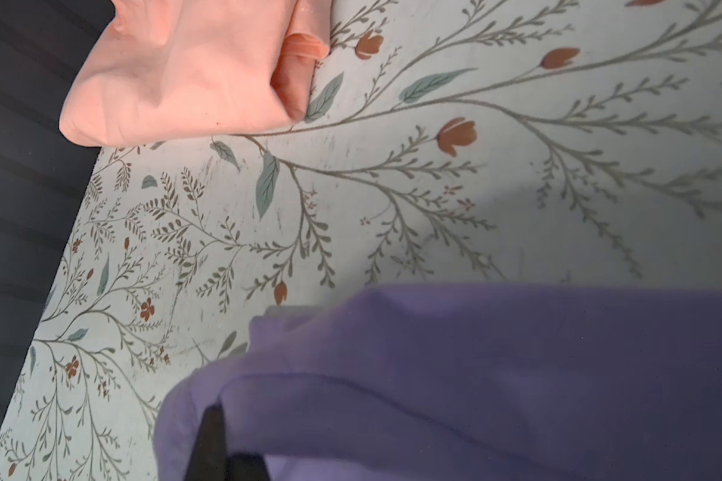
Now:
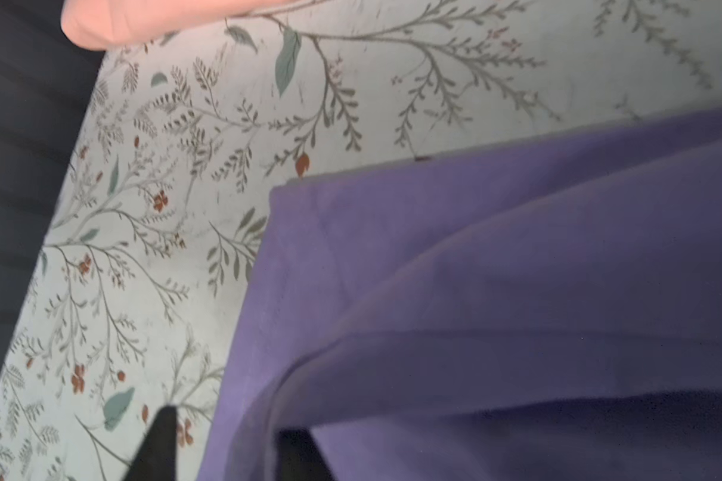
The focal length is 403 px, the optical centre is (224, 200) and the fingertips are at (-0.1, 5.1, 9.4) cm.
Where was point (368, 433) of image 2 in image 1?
out of view
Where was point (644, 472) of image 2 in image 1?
out of view
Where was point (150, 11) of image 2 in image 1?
[141, 125]
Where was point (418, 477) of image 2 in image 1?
out of view
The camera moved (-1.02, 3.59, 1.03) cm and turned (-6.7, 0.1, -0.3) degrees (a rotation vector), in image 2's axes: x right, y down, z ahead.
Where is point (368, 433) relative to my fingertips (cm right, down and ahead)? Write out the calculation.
Match in image 1: out of view, so can't triangulate
Estimated depth ≈ 13.1 cm
Right of the camera ≈ 4.7 cm
Down from the camera ≈ 7.1 cm
Offset = (right, down, depth) - fingertips = (4.7, 7.1, 13.1) - (-0.1, 5.1, 9.4) = (4.8, 2.0, 3.7) cm
Between the fingers? no
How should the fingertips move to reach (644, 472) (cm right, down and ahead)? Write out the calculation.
Match in image 1: out of view, so can't triangulate
Estimated depth ≈ 9.1 cm
Right of the camera ≈ 9.6 cm
Down from the camera ≈ 5.8 cm
Offset = (right, down, depth) - fingertips = (9.6, 5.8, 9.1) - (-0.1, 5.1, 9.4) = (9.7, 0.7, -0.3) cm
Between the fingers? no
